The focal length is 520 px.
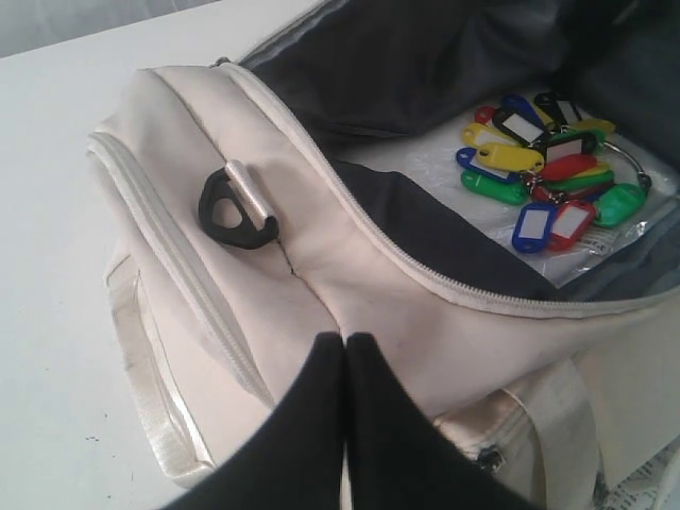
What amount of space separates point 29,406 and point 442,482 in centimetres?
39.1

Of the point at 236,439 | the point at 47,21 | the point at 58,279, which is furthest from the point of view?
the point at 47,21

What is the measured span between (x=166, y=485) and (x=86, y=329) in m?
0.135

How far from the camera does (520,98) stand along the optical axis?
45.5 centimetres

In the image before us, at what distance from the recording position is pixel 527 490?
20.5 cm

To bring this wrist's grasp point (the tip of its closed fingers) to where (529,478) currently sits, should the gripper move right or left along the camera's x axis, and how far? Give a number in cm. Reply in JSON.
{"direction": "right", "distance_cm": 7.2}

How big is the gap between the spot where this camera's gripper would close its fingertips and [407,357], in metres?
0.070

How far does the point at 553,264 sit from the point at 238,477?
0.359m

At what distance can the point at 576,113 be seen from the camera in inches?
17.73

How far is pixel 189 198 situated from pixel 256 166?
0.032 m

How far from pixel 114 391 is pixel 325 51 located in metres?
0.279

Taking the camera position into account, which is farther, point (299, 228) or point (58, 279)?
point (58, 279)

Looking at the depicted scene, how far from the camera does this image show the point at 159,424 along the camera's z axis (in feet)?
1.080

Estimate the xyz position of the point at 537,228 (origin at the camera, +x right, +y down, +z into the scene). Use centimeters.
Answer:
(14.7, -0.2, 39.0)

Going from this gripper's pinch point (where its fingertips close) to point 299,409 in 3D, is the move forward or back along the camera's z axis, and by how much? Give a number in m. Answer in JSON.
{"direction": "back", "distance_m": 0.036}

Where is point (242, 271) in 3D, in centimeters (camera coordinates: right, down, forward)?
(-3.7, 1.5, 20.0)

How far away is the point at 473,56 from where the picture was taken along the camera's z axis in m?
0.435

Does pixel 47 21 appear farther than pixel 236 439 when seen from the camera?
Yes

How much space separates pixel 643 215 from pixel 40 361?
1.513ft

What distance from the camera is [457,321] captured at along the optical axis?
0.637ft

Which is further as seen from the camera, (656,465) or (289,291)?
(656,465)

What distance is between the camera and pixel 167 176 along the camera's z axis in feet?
0.753

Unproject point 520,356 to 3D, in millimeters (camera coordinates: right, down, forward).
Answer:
(67, 46, 193)

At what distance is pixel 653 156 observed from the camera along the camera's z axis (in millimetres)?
424

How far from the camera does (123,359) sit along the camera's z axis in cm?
35.2

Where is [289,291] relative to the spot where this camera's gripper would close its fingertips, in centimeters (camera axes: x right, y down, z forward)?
(-2.0, -0.9, 8.0)

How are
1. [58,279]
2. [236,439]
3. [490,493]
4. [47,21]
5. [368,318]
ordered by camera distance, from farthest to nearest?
[47,21] → [58,279] → [236,439] → [368,318] → [490,493]
